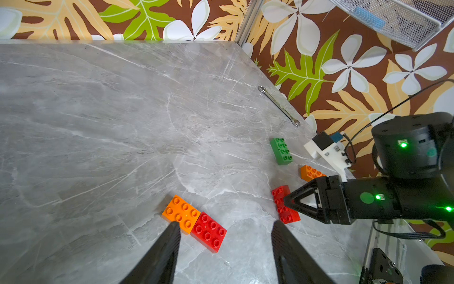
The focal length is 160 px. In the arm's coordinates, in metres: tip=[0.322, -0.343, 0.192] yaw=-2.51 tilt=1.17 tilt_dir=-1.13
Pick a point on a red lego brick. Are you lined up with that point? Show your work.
Red lego brick: at (208, 232)
Where the gripper would land if lowered straight down: (176, 254)
Offset right in the image ~ 0.039 m
Offset up in the image ~ 0.025 m
Image right, in the arm's axes = (cos(yaw), sin(yaw)) = (cos(-2.51), sin(-2.51)) = (-0.807, -0.590)
Image up, in the arm's axes = (-sin(yaw), cos(yaw)) = (0.590, -0.807)
Move = offset right * image right + offset up * image up = 0.039 * (-0.807, -0.590) + 0.025 * (0.590, -0.807) = (-0.017, -0.043) m
Goal = tip + move = (0.322, -0.343) + (-0.017, -0.043) = (0.305, -0.386) m
Length of the move = sqrt((-0.017)**2 + (-0.043)**2) = 0.046 m
Lined up (within 0.02 m)? 0.046 >= 0.02, so no
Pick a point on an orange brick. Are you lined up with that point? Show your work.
Orange brick: at (180, 212)
Where the gripper would land if lowered straight down: (176, 254)
Offset right in the image ~ -0.006 m (measured parallel to the ground, though from here the point appears right of the landing spot)
Offset up in the image ~ 0.048 m
Image right, in the arm's axes = (cos(yaw), sin(yaw)) = (cos(-2.51), sin(-2.51)) = (-0.807, -0.590)
Image up, in the arm's axes = (-sin(yaw), cos(yaw)) = (0.590, -0.807)
Move = offset right * image right + offset up * image up = -0.006 * (-0.807, -0.590) + 0.048 * (0.590, -0.807) = (0.033, -0.035) m
Goal = tip + move = (0.322, -0.343) + (0.033, -0.035) = (0.355, -0.378) m
Length of the move = sqrt(0.033**2 + (-0.035)**2) = 0.048 m
Lined up (within 0.02 m)? 0.048 >= 0.02, so no
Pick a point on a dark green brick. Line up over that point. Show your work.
Dark green brick: at (284, 159)
Where the gripper would land if lowered straight down: (176, 254)
Offset right in the image ~ 0.220 m
Offset up in the image ~ 0.182 m
Image right, in the arm's axes = (cos(yaw), sin(yaw)) = (cos(-2.51), sin(-2.51)) = (-0.807, -0.590)
Image up, in the arm's axes = (-sin(yaw), cos(yaw)) = (0.590, -0.807)
Move = offset right * image right + offset up * image up = 0.220 * (-0.807, -0.590) + 0.182 * (0.590, -0.807) = (-0.070, -0.277) m
Goal = tip + move = (0.322, -0.343) + (-0.070, -0.277) = (0.252, -0.620) m
Length of the move = sqrt((-0.070)**2 + (-0.277)**2) = 0.286 m
Lined up already (within 0.02 m)? 0.286 >= 0.02, so no
